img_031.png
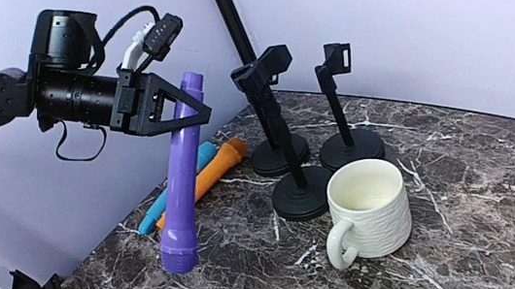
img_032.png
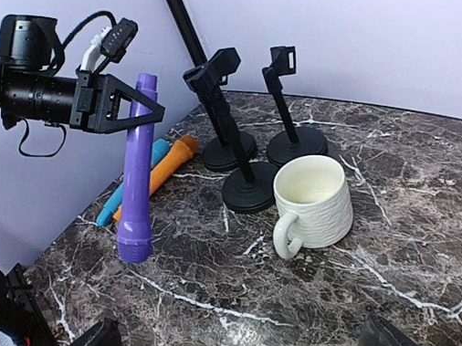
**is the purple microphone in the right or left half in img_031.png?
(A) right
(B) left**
(B)

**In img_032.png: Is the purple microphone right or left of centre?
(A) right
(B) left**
(B)

